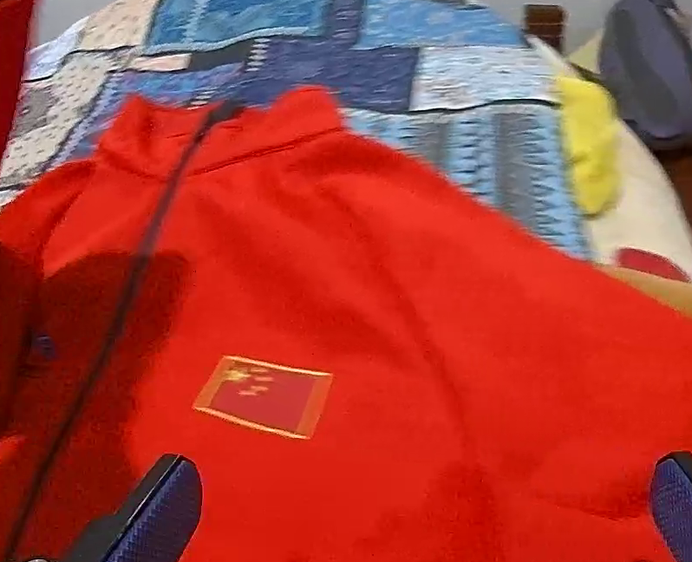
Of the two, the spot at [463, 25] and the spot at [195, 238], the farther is the spot at [463, 25].
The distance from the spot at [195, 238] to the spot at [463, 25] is 43.3 cm.
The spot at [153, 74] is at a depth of 63.0 cm.
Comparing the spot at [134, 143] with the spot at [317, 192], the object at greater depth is the spot at [134, 143].
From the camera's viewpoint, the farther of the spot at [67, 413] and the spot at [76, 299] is the spot at [76, 299].
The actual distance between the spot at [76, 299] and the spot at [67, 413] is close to 9.5 cm.
